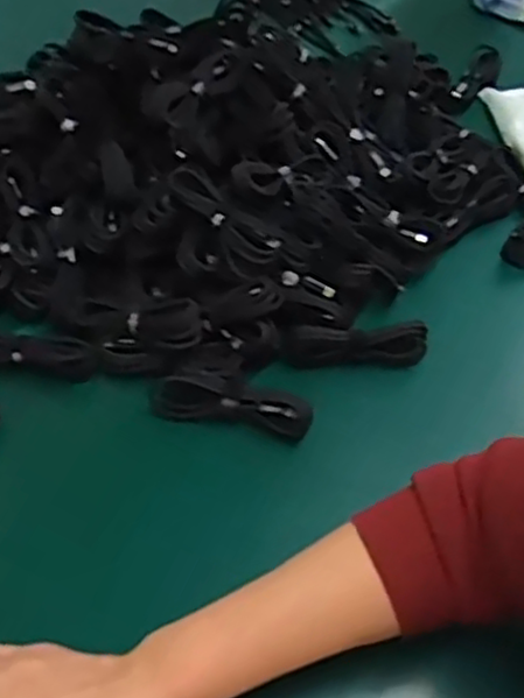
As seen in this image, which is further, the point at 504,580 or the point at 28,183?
the point at 28,183

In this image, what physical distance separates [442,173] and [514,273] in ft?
0.397

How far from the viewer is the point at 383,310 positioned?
67.0cm

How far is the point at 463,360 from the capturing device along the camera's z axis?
0.669 meters

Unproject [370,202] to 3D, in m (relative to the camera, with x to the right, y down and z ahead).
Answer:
(0.100, -0.133, 0.737)

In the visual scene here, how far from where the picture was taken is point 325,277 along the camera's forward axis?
2.157ft

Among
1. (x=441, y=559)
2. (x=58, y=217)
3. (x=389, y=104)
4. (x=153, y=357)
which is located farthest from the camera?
(x=389, y=104)

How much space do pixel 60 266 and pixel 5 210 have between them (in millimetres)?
77

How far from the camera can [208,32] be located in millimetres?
803

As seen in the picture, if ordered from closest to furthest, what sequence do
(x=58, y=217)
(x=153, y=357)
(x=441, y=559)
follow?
(x=441, y=559), (x=153, y=357), (x=58, y=217)

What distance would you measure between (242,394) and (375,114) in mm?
378

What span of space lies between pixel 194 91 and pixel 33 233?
0.189 m

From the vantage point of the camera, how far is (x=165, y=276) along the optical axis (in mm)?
682

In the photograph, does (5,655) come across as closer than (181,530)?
Yes

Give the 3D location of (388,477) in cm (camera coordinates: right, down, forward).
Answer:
(10.1, 10.3, 62.1)

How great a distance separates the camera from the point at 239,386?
0.586 metres

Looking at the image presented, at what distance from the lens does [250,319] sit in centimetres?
62.3

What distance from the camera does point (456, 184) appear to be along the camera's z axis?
774mm

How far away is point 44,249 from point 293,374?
0.228 metres

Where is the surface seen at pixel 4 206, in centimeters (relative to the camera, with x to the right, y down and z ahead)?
(-21.6, -11.8, 68.8)

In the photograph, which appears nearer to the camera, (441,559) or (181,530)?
(441,559)

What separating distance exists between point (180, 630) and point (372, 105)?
0.591 metres

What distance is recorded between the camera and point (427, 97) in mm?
863
